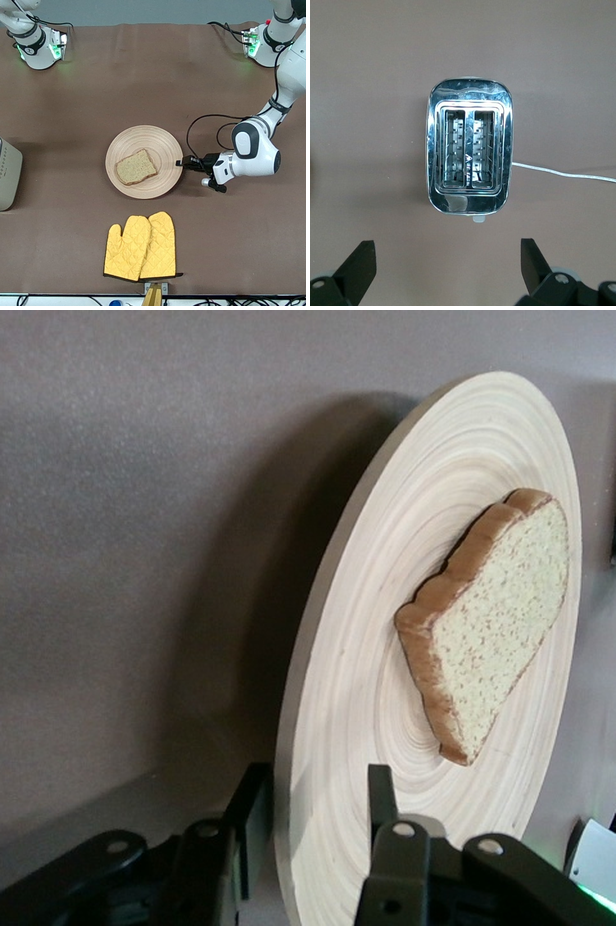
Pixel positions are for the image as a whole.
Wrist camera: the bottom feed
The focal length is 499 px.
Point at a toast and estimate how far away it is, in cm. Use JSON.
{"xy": [499, 618], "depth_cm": 26.5}
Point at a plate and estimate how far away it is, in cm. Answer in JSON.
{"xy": [372, 632], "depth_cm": 20.6}
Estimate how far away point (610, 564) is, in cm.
66.5
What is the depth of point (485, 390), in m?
0.203
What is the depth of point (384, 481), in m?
0.161
